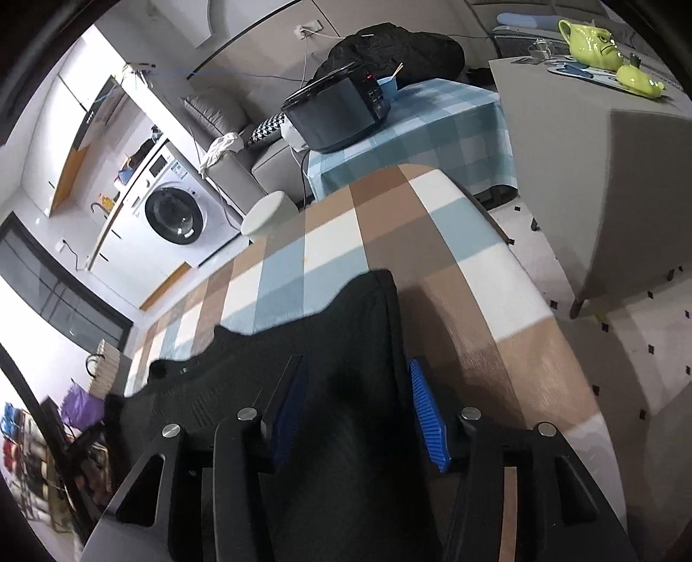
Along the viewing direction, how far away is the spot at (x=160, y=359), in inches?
Around 12.6 inches.
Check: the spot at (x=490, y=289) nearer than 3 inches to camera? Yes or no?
No.
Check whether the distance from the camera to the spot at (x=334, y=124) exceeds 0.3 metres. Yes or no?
Yes.
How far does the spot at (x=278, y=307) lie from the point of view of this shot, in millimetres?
Around 264 millimetres.
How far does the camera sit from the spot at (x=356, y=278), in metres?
Around 0.205 metres.
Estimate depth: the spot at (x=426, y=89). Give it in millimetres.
Around 799 millimetres.
